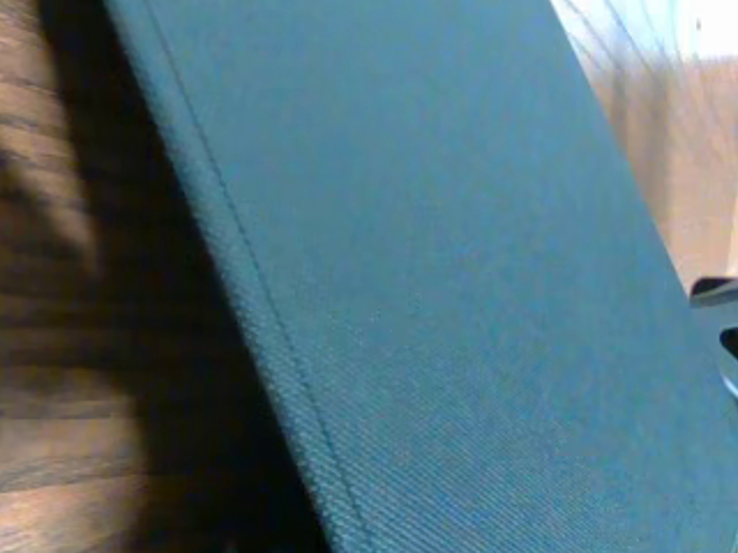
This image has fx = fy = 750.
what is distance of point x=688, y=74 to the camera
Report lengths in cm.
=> 55.7
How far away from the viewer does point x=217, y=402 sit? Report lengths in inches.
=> 5.5
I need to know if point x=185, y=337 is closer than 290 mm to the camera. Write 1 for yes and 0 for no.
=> 1
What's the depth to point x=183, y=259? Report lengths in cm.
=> 12.9
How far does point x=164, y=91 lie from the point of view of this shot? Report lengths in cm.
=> 8.7
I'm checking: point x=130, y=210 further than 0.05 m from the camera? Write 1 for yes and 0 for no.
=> 1
